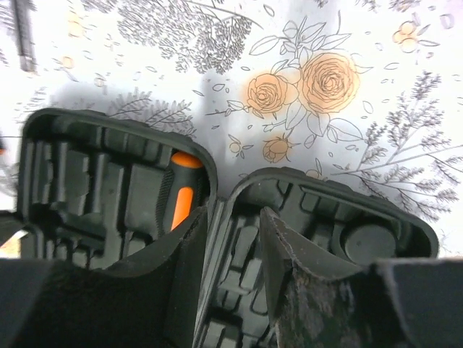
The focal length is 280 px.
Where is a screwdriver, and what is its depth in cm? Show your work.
Position in the image: (185, 180)
Endpoints: (168, 190), (200, 195)
Size in the image = √((200 - 168)² + (195 - 190)²) = 32 px
Real size ≈ 2.2 cm
Distance = focal length × real size / size in the image = 280 × 2.2 / 32 = 19.2 cm
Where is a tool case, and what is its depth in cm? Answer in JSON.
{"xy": [92, 184], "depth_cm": 20.8}
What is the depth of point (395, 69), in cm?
17.8
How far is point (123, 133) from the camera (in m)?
0.207
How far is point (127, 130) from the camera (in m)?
0.188
